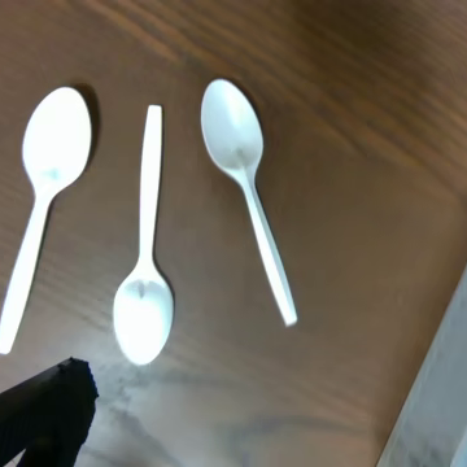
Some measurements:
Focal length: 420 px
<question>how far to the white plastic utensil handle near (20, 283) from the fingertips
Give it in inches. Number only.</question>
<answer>9.2</answer>
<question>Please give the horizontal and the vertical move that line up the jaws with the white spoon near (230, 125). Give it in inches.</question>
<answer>left by 1.5, up by 0.6</answer>
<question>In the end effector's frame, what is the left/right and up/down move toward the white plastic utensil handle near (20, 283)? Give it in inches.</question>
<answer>left by 6.6, down by 2.8</answer>
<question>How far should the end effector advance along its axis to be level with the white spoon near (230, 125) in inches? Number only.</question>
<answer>8.3</answer>
